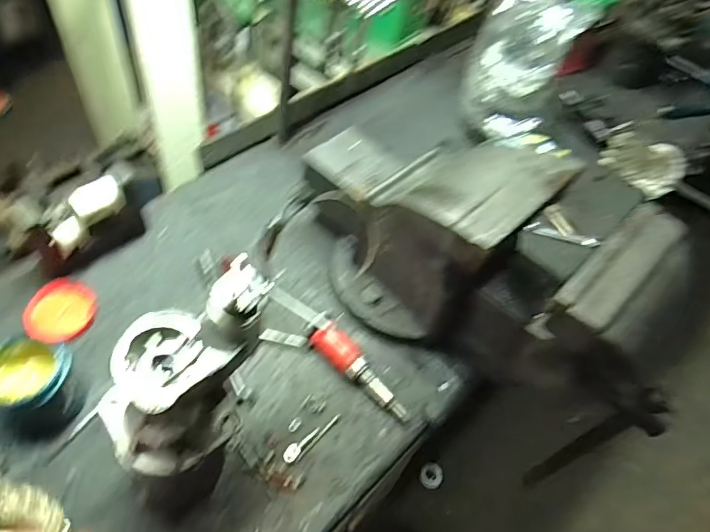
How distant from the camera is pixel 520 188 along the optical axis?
57.7cm

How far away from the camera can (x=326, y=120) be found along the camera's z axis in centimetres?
103.5

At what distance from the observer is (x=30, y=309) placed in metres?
0.662

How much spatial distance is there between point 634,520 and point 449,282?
139.2 cm

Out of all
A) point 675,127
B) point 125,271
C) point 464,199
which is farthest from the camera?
point 675,127

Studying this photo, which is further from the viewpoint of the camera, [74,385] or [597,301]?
[74,385]

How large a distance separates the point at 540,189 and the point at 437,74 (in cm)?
72.9

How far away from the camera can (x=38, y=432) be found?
1.905ft

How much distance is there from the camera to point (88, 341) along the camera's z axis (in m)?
0.652

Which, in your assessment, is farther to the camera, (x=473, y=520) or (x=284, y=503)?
(x=473, y=520)

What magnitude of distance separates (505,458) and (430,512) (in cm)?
27.9

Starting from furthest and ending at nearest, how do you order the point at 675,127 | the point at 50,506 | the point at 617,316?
1. the point at 675,127
2. the point at 617,316
3. the point at 50,506

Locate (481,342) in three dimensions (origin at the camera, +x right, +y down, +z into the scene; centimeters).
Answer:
(17.6, 10.8, 70.7)

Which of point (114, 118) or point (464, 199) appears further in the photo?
point (114, 118)

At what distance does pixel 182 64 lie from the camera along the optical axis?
2.893 feet

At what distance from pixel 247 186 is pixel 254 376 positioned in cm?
38.3

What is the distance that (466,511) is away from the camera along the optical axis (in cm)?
143.7

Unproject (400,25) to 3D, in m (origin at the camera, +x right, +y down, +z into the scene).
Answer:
(0.114, -0.622, 1.276)

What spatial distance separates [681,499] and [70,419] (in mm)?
1729

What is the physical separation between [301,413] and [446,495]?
98.0 cm

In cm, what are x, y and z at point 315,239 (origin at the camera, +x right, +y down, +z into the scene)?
(-6.9, -4.6, 84.4)

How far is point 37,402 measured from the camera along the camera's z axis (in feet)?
1.739

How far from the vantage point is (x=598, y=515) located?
157.6cm
